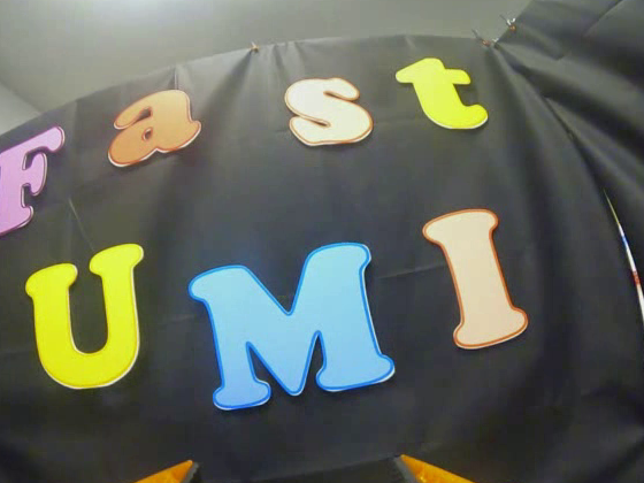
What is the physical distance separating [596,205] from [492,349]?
1.745 ft

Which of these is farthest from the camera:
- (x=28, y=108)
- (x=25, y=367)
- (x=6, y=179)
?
(x=28, y=108)

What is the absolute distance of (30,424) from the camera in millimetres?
533

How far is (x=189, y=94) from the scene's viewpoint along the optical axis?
2.839ft

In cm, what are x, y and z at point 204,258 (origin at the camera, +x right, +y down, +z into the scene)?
(-22.8, 3.2, 69.3)

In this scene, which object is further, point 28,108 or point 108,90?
point 28,108

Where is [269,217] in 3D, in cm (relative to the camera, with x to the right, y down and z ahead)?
(-10.2, -5.5, 73.1)

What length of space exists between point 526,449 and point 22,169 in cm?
149.2

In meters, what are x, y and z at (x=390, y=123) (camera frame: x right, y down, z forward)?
(0.166, -0.328, 0.845)

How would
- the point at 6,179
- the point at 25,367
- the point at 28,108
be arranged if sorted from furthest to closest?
the point at 28,108 > the point at 6,179 > the point at 25,367

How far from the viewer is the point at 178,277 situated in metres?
0.68

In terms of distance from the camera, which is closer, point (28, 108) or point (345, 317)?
point (345, 317)

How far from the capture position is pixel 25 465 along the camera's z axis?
48.3cm

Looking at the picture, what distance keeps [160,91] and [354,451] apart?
1090mm

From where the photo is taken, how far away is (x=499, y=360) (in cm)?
65.2

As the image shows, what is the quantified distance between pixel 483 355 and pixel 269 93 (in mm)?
847

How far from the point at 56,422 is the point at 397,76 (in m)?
1.28

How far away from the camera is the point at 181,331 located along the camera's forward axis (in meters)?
0.64

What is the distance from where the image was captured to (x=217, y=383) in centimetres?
60.9

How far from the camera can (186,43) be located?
1.69 meters

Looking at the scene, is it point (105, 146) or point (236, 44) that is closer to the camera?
point (105, 146)

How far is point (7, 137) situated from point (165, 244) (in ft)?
2.65

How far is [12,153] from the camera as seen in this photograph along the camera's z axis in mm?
791
